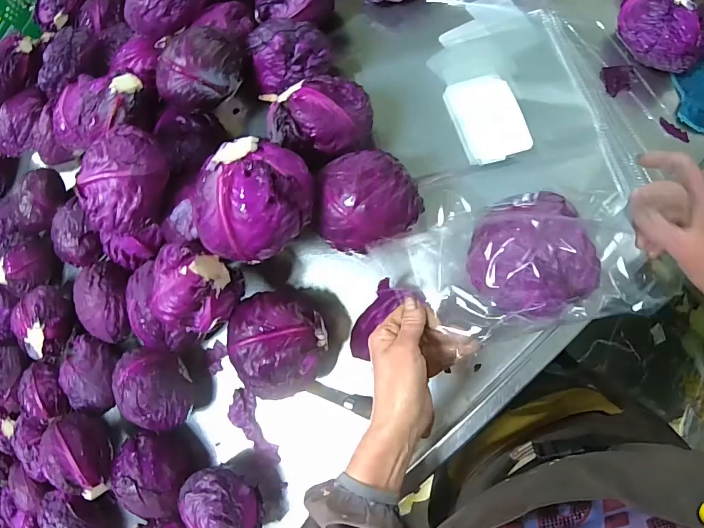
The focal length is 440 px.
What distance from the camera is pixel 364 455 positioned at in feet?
1.057

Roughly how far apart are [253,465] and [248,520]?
0.069 meters

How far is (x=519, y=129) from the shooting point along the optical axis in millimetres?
443

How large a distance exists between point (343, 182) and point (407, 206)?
63 mm

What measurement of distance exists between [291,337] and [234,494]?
198mm

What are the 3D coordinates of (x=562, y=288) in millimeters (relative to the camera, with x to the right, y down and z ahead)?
(171, 18, 329)

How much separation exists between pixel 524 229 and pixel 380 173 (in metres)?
0.135

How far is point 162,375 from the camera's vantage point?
0.466m

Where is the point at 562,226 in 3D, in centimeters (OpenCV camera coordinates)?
(16.8, -3.3, 32.5)

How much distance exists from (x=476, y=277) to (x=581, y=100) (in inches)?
10.49

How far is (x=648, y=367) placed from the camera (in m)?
1.028

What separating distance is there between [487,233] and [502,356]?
0.147m

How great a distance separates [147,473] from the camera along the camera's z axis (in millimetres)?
438

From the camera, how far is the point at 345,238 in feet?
1.333

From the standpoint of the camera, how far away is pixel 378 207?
38.8cm

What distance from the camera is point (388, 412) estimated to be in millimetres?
324

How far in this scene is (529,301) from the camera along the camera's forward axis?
1.100 ft

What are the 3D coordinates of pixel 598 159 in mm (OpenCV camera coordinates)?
(269, -125, 426)
